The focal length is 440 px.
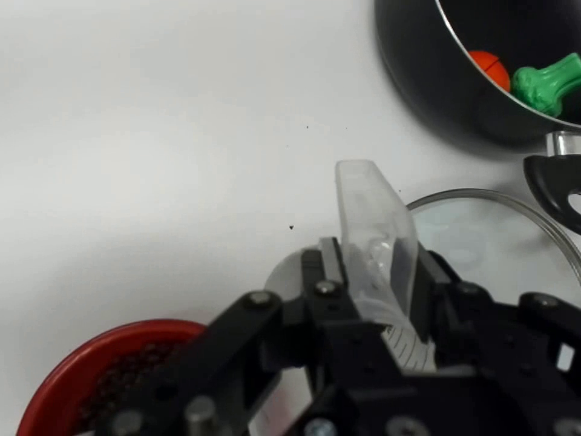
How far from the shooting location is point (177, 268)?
0.335 m

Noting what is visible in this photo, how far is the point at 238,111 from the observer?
0.354 metres

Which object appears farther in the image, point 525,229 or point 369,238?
point 525,229

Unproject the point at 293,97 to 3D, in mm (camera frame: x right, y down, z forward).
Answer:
(2, -99, 364)

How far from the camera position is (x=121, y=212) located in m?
0.330

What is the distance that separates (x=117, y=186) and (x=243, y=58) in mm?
142

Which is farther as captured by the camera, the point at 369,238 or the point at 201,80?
the point at 201,80

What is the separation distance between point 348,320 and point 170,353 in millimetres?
222

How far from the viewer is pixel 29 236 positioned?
315 mm

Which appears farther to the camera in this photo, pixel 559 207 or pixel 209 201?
pixel 209 201

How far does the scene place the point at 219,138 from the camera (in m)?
0.349

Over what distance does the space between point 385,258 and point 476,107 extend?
8.44 inches

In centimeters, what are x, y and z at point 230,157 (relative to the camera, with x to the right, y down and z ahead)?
(-4.7, -4.8, 34.9)

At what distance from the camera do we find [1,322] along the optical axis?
0.308m

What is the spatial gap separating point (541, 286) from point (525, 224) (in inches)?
2.21

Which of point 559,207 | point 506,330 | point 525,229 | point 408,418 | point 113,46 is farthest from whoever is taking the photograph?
point 525,229

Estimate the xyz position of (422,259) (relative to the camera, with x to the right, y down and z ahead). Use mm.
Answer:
(45, 14, 152)

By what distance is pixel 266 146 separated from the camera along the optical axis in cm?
35.6

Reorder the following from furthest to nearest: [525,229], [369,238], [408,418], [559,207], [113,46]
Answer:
[525,229]
[113,46]
[559,207]
[369,238]
[408,418]

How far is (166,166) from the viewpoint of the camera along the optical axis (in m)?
0.339

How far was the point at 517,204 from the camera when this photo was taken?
0.400 metres

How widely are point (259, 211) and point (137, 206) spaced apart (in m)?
0.092

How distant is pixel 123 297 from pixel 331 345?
0.874 ft
